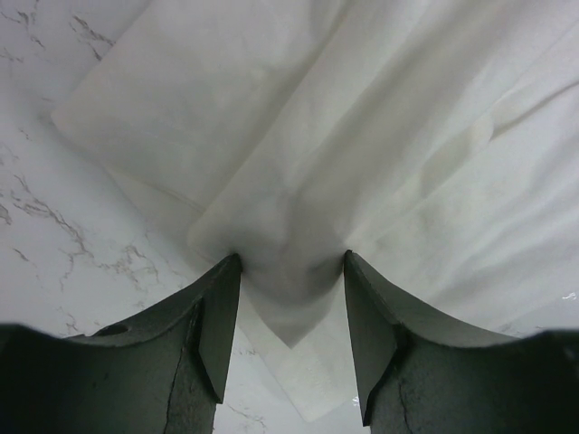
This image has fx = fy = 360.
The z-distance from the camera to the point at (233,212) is fourteen centimetres.
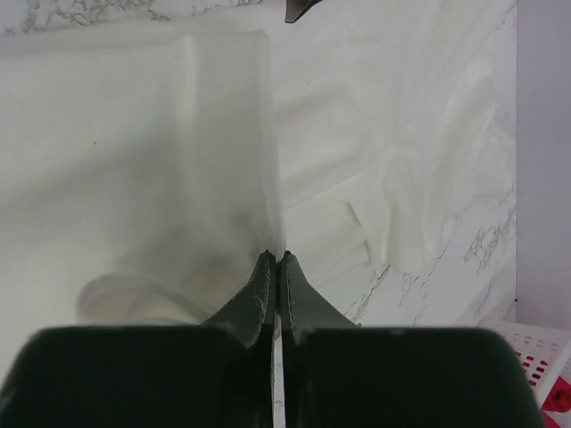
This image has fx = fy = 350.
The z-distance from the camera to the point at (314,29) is twenty-three centimetres.
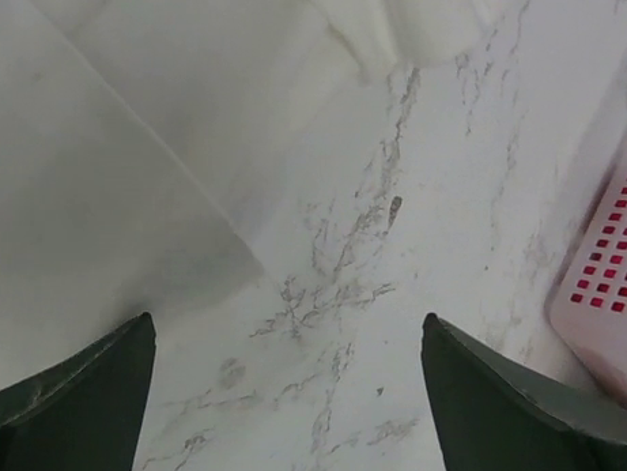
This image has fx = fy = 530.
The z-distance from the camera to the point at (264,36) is eighteen centimetres.
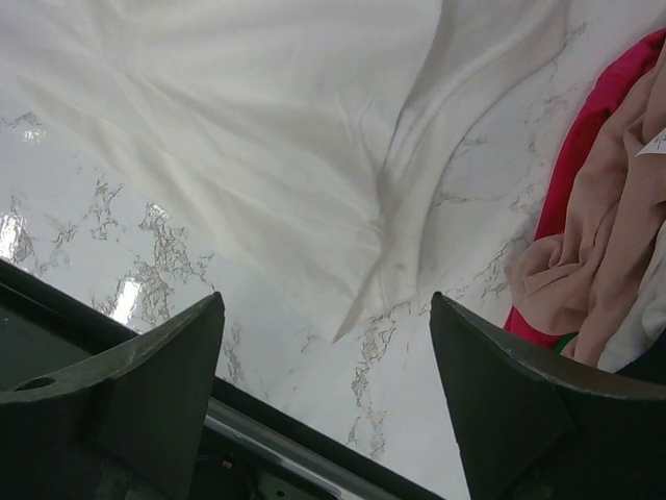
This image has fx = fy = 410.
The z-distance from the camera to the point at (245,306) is twenty-nine centimetres.
